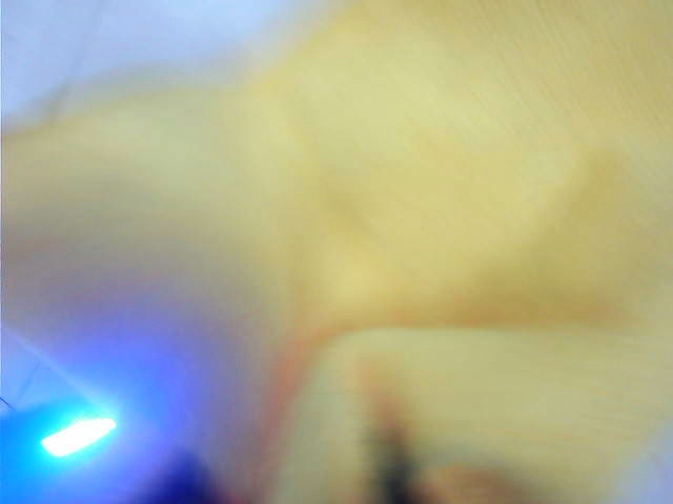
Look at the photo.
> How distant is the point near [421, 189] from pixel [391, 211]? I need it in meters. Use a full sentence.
The estimated distance from the point near [421, 189] to pixel [391, 211] is 0.011 m.
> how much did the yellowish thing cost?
i can't tell what it cost from a photo.
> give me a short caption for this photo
a blurry view of pale yellow surfaces with a bright blue-white glow in the lower left corner.
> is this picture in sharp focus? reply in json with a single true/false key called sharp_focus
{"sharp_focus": false}
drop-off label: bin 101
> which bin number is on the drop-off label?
the drop-off label says bin 101.
